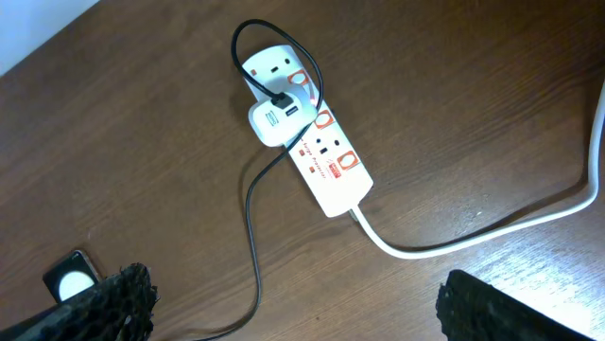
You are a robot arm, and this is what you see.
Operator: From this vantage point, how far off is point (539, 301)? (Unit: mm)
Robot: 348 mm
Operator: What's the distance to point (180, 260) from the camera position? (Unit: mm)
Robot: 396 mm
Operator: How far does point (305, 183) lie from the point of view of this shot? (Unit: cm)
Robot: 38 cm
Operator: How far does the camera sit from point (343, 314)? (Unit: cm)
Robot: 37 cm
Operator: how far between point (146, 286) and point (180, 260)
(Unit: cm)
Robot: 33 cm
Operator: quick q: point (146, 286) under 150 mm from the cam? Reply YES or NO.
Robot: YES
